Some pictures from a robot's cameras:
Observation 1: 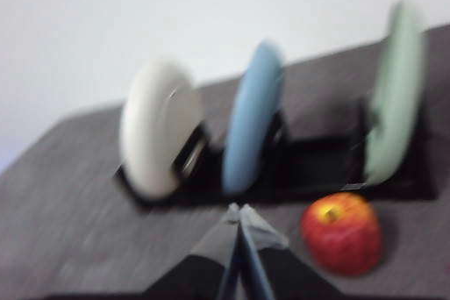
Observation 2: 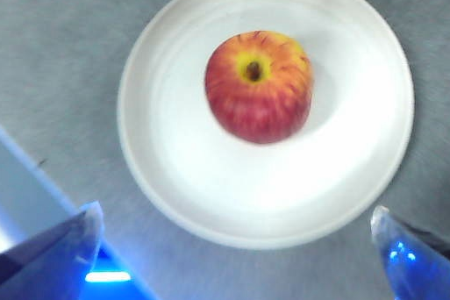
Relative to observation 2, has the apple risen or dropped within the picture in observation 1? Dropped
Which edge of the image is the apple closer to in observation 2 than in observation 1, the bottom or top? Top
